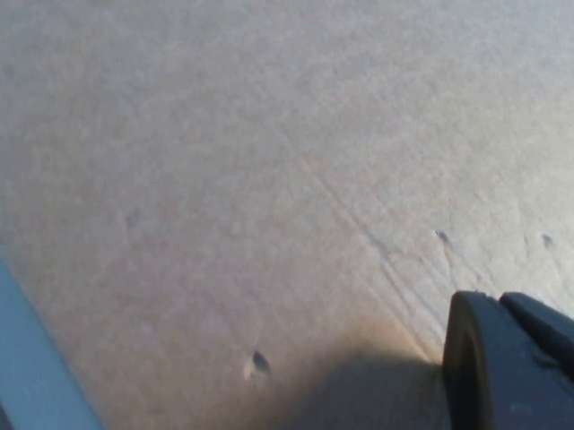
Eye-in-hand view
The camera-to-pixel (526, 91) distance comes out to 6.1 inches.
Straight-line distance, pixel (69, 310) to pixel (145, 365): 0.5 inches.
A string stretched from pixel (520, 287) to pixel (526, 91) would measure 2.6 inches.
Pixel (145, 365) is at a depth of 3.1 inches.
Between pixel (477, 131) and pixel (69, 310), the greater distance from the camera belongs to pixel (477, 131).
